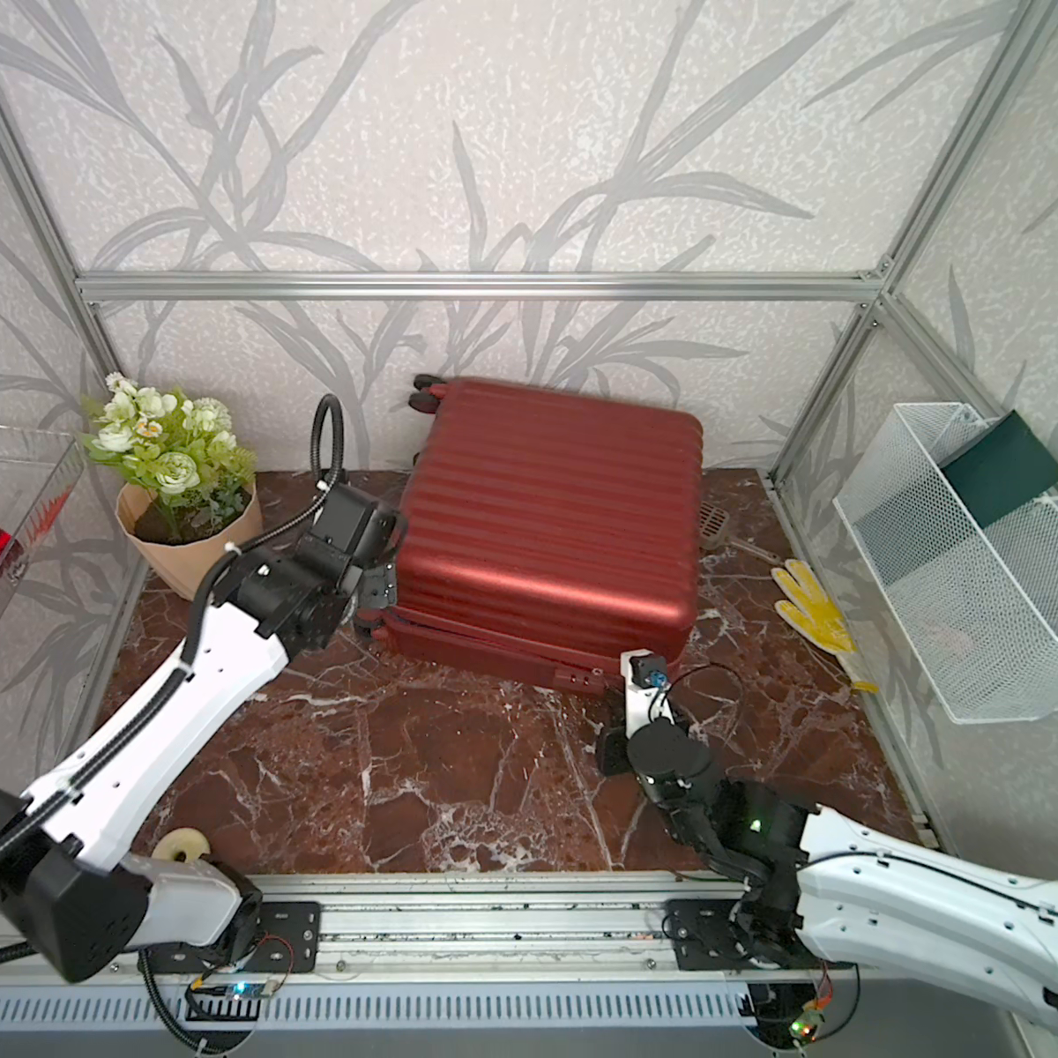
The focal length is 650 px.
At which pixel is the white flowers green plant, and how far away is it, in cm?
(199, 473), 86.9 cm
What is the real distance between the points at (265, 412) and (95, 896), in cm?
89.5
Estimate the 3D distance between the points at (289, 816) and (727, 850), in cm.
53.0
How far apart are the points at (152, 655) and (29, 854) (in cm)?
57.4
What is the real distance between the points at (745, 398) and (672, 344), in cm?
19.4
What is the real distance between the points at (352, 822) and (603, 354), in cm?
81.2
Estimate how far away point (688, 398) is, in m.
1.157
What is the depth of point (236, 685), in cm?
47.2
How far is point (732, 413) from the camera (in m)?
1.181
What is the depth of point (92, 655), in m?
1.042
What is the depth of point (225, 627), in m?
0.477
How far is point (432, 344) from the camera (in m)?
1.065
